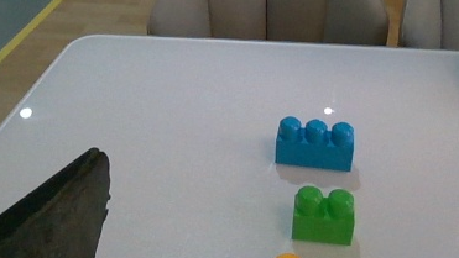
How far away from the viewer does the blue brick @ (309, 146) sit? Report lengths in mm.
About 599 millimetres
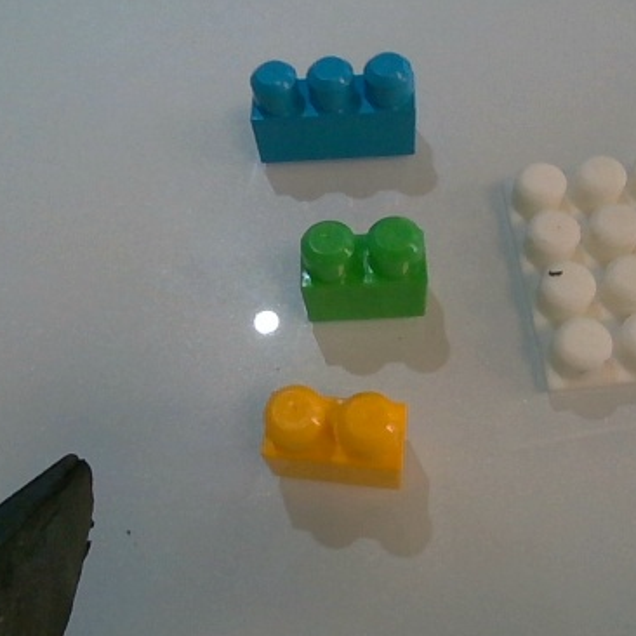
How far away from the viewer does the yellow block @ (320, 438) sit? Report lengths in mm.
About 298 millimetres
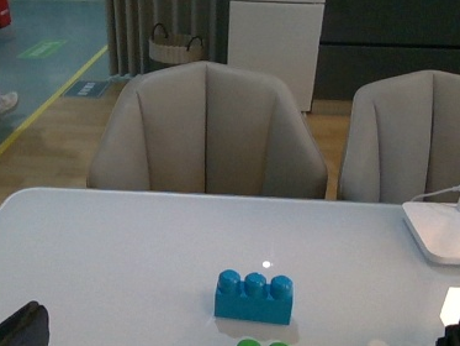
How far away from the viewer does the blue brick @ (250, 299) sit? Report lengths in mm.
About 599 millimetres
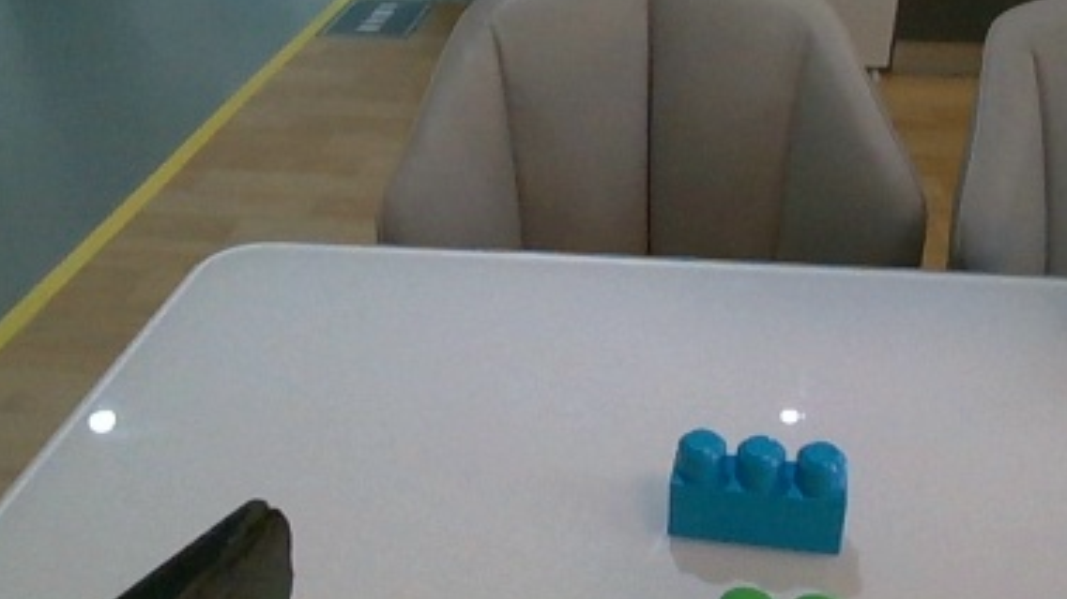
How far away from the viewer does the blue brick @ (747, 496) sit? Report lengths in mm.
About 599 millimetres
